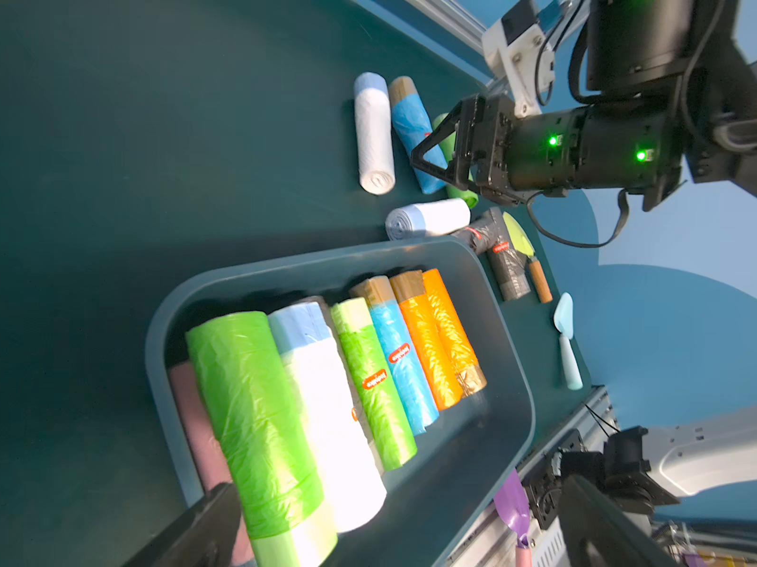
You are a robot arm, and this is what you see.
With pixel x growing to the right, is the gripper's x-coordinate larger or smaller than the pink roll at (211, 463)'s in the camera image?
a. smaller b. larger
b
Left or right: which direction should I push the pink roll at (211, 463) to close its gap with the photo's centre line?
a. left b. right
b
